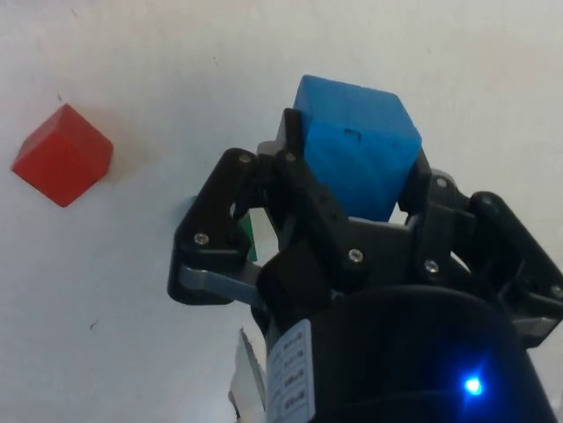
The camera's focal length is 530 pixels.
the red cube measured width - 6.4 centimetres
